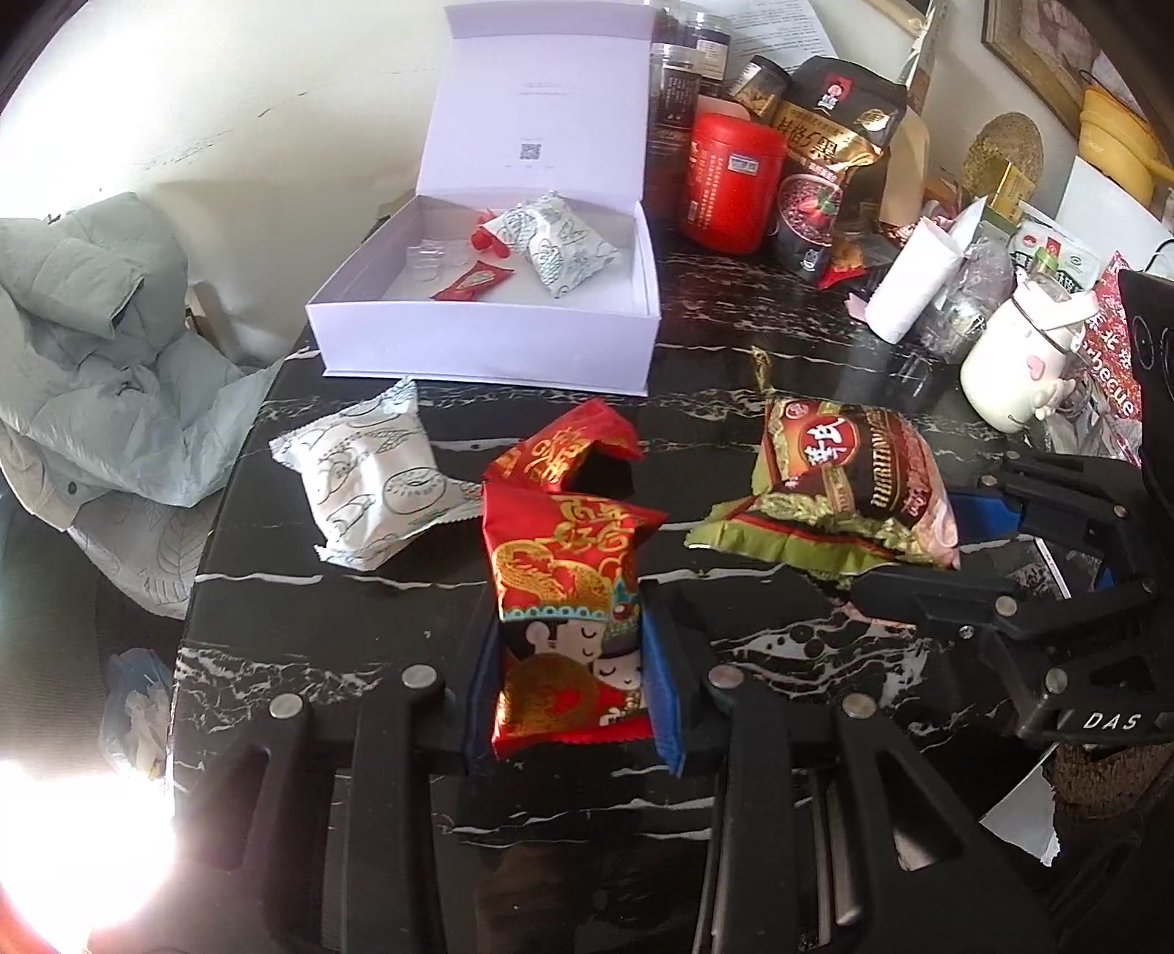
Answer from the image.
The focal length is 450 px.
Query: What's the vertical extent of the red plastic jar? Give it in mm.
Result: As it sits, the red plastic jar is 145 millimeters tall.
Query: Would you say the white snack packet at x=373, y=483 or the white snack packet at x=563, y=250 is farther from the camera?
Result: From the camera's viewpoint, the farther of the white snack packet at x=373, y=483 and the white snack packet at x=563, y=250 is the white snack packet at x=563, y=250.
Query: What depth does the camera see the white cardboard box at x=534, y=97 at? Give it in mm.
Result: Measured from the camera, the white cardboard box at x=534, y=97 is 344 millimeters away.
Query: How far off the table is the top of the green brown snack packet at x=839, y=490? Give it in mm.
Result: The top of the green brown snack packet at x=839, y=490 is 120 millimeters above the table.
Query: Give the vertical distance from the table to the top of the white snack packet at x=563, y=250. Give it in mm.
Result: The top of the white snack packet at x=563, y=250 is 63 millimeters above the table.
